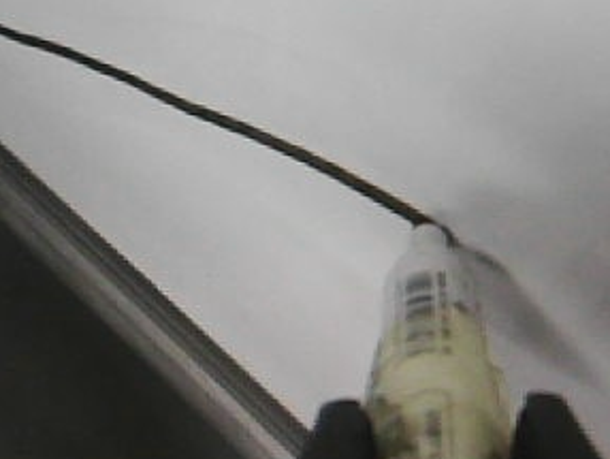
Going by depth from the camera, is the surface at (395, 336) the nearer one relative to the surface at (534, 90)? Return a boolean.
True

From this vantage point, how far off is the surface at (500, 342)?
21.2 cm

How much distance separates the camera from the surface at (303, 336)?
24.7 cm

